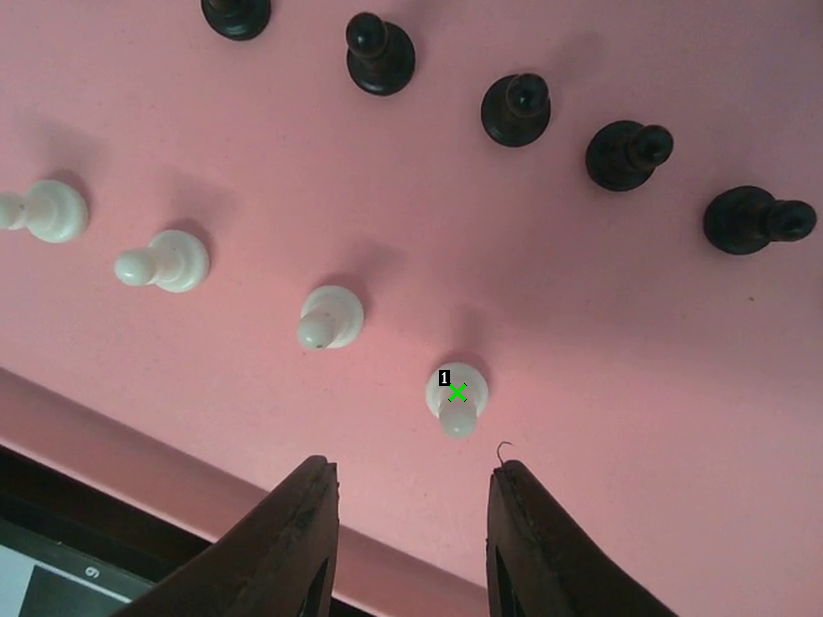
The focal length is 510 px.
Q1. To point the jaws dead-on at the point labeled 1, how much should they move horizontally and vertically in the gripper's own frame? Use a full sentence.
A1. Pointing the fingers straight at the point labeled 1 calls for a shift of 0.4 in to the right and 0.0 in up.

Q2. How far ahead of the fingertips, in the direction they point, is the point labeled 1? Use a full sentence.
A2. Along where the gripper points, the separation between its tips and the point labeled 1 is 1.1 in.

